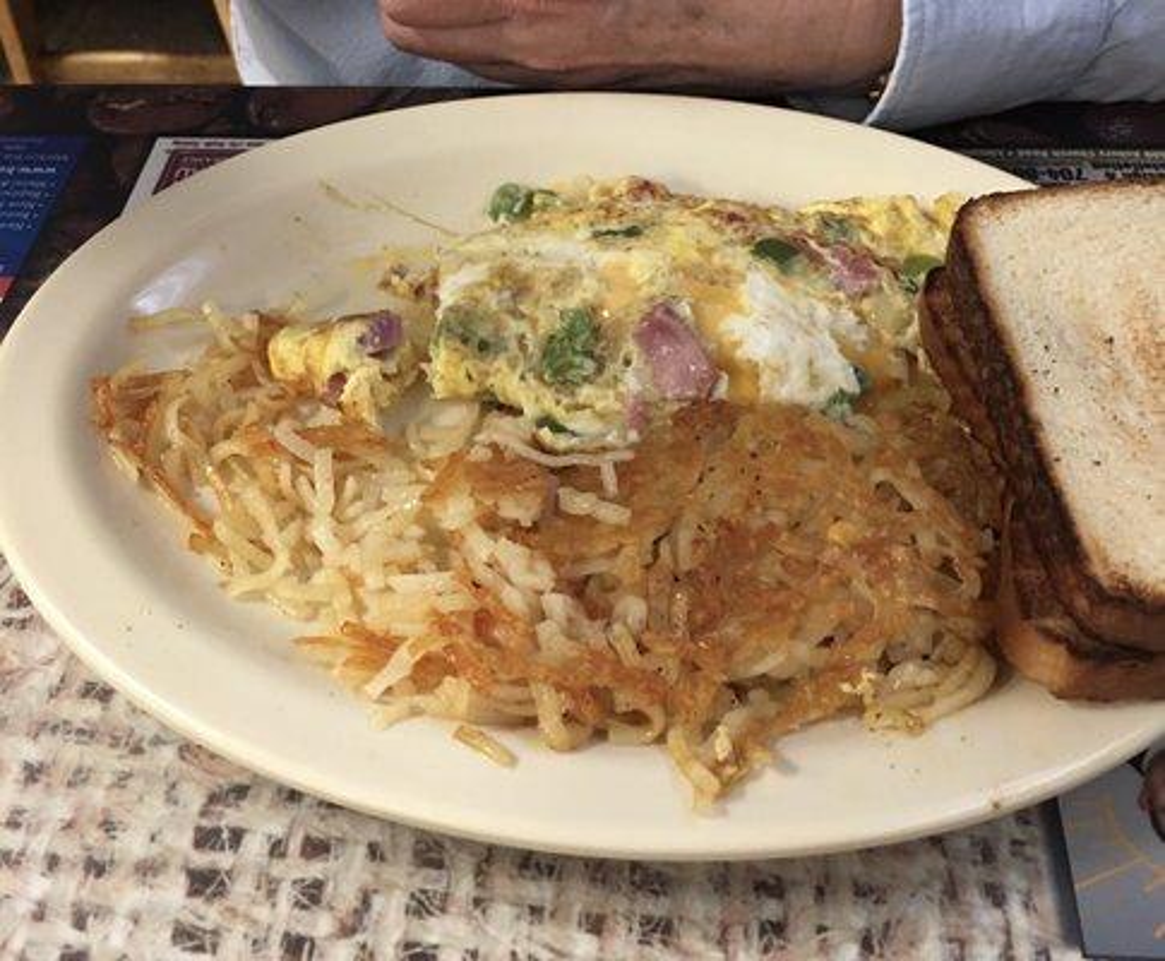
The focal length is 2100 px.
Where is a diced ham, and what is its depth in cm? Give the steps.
Pixel: (673, 356)
Opposite edges: (649, 311), (697, 397)
Size in the image = √((697 - 649)² + (397 - 311)²) = 98 px
Real size ≈ 2.8 cm
Depth = focal length × real size / size in the image = 2100 × 2.8 / 98 = 60.0 cm
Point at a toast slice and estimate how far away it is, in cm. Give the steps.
Pixel: (1022, 568)
Opposite edges: (930, 275), (1094, 697)
Size in the image = √((1094 - 930)² + (697 - 275)²) = 453 px
Real size ≈ 11.2 cm
Depth = focal length × real size / size in the image = 2100 × 11.2 / 453 = 51.9 cm
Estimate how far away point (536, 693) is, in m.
0.518
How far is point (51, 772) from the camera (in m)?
0.537
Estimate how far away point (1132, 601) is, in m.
0.506
